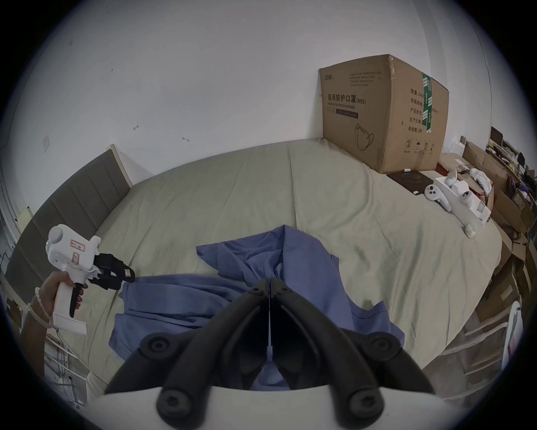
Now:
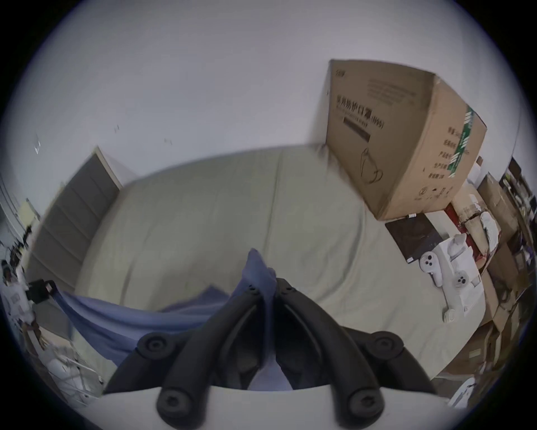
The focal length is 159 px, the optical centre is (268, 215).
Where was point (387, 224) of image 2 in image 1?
[388, 175]
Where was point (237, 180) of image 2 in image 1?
[255, 161]
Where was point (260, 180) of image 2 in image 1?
[276, 158]
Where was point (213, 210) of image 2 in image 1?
[239, 178]
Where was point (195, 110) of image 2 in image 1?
[213, 111]
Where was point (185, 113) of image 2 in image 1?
[204, 112]
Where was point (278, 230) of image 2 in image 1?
[302, 181]
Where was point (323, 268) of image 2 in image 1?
[348, 198]
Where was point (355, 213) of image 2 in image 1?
[359, 169]
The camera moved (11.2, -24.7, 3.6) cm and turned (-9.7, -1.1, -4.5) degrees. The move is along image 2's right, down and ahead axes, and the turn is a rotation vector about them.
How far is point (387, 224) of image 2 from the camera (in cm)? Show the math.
Match in image 1: (388, 175)
Lens distortion: too large to triangulate
Depth by eye ≈ 45.4 cm
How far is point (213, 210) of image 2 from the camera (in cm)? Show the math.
Match in image 1: (239, 178)
Lens distortion: small
Without the rotation = (239, 178) rotated by (9.7, 1.1, 4.5) degrees = (245, 146)
Parallax in y = 146 - 210 = -64 px
Pixels from centre = 146 - 215 = -69 px
Depth = (focal length * move down - pixels from centre * move ahead) / parallax = (159 * (-24.7) - (-69) * 3.6) / (-64) = (-3927.3 - (-248.4)) / (-64) = -3678.9 / (-64) = 57.5 cm
